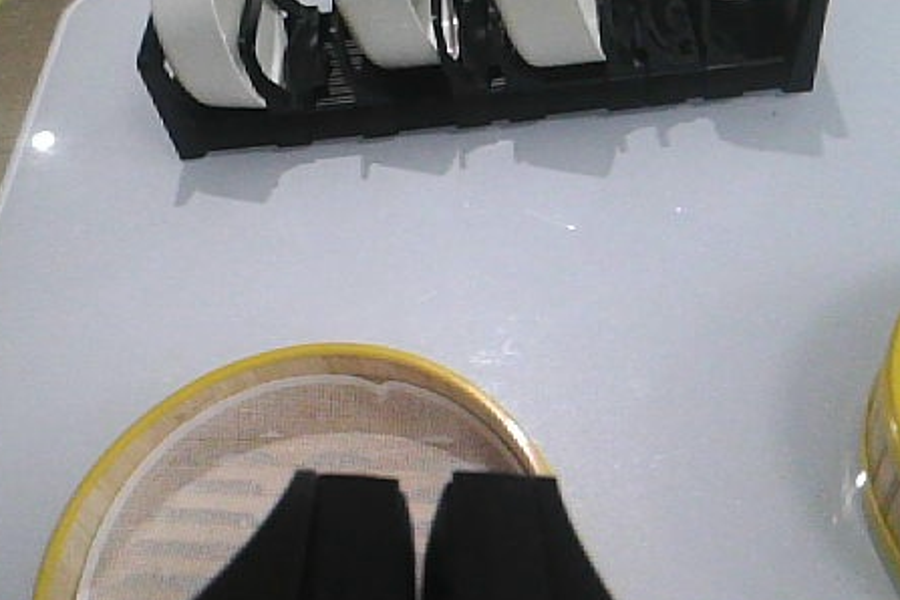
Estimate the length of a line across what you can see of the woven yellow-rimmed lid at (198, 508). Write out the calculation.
True size ≈ 19.8 cm
Edges: (41, 573), (480, 392)
Apparent size = √((480 − 41)² + (573 − 392)²) = 475 px
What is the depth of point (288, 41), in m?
0.67
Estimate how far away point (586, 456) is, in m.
0.47
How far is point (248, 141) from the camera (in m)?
0.64
